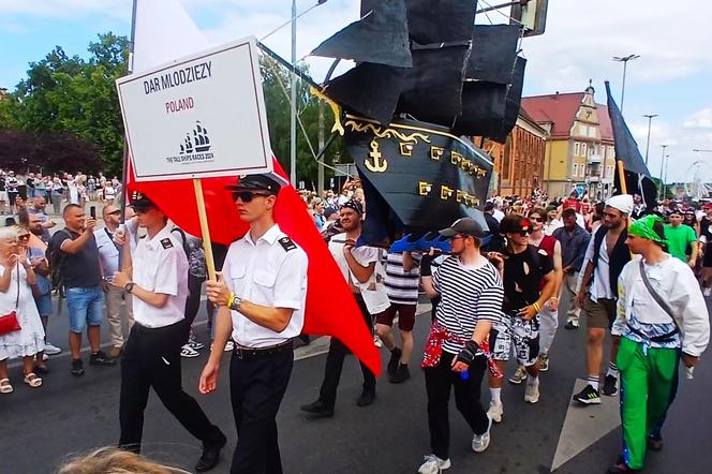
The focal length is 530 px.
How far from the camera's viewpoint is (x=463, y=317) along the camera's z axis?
358 centimetres

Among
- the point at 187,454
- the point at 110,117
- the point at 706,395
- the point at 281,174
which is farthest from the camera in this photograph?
the point at 110,117

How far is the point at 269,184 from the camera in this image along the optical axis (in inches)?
111

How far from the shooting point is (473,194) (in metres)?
4.34

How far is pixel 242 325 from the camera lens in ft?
9.32

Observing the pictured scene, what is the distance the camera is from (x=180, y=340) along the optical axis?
3.52 m

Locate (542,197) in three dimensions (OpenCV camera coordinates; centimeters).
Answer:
(1320, -278, 3762)

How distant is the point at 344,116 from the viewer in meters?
3.73

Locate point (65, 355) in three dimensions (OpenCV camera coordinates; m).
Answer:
(-3.31, 1.35, 6.05)

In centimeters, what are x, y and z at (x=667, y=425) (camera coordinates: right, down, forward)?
(268, 162, 457)

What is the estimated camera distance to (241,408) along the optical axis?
2.89 meters

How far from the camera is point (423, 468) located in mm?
3650

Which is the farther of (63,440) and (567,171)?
(567,171)

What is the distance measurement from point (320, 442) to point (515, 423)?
169 cm

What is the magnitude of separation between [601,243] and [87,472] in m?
5.02

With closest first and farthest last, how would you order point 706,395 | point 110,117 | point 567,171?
point 706,395
point 110,117
point 567,171

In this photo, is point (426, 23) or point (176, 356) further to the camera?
point (426, 23)

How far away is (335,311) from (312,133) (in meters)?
29.1

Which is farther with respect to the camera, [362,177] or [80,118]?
[80,118]

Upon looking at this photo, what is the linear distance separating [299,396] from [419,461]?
1520 mm

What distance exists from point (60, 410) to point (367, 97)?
3782 mm

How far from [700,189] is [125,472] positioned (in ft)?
210

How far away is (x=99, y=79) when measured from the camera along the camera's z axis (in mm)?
40875
